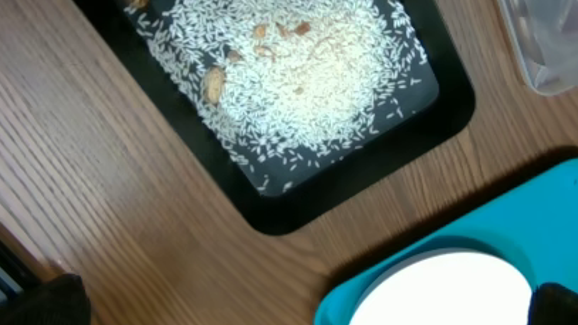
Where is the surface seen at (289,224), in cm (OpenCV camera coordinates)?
(0.1, 4.9, 37.3)

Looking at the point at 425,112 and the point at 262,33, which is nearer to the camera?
the point at 262,33

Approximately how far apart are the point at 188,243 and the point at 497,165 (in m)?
0.270

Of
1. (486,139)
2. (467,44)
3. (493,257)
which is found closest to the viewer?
(467,44)

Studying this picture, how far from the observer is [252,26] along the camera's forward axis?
1.029 ft

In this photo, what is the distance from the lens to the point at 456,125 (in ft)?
1.155

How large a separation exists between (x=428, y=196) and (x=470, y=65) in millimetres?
116

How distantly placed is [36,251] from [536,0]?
0.419 metres

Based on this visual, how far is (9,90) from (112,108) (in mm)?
66

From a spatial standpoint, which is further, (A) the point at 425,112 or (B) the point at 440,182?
(B) the point at 440,182

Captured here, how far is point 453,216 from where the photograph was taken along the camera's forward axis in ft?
1.334

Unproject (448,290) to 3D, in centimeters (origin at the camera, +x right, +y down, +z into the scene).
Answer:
(15.0, 12.0, 43.4)

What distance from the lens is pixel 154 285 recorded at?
39.8 cm

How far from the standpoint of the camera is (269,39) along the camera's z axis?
12.53 inches

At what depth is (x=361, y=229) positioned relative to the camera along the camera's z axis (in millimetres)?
400

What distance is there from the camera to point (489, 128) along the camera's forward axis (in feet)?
1.226

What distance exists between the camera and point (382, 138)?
363 millimetres

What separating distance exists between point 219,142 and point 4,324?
0.278m

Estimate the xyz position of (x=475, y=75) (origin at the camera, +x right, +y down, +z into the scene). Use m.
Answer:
(0.146, -0.068, 0.352)

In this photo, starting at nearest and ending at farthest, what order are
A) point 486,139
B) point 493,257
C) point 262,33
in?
1. point 262,33
2. point 486,139
3. point 493,257

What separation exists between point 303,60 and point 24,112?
0.642ft

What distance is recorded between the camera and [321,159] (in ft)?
1.199

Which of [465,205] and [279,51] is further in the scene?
[465,205]
